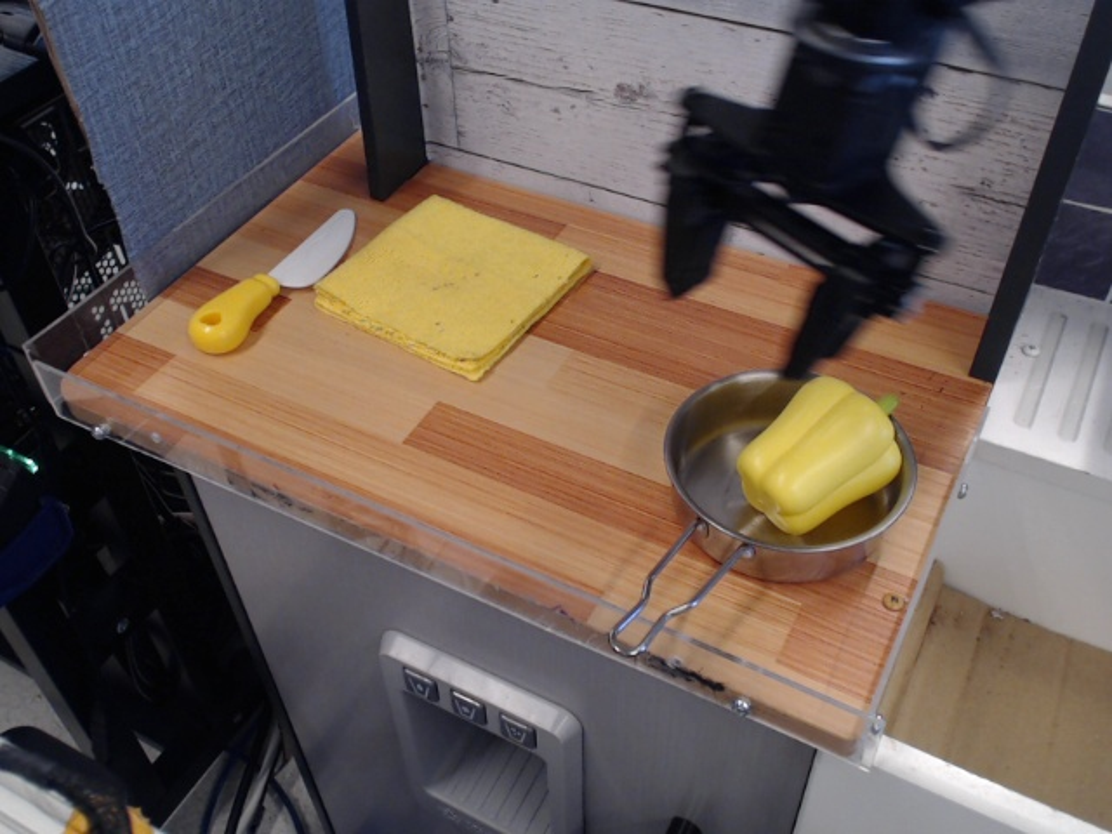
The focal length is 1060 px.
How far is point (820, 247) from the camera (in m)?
0.340
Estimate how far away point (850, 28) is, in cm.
29.4
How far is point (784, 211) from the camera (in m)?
0.349
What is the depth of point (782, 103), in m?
0.320
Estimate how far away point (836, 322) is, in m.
0.336
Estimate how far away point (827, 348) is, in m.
0.346
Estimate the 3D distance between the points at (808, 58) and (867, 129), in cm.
3.4
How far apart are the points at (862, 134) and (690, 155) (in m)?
0.061
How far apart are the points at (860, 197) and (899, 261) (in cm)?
2.5
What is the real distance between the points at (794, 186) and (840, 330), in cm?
4.8
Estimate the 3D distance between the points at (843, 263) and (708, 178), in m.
0.058
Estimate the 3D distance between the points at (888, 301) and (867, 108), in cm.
6.0
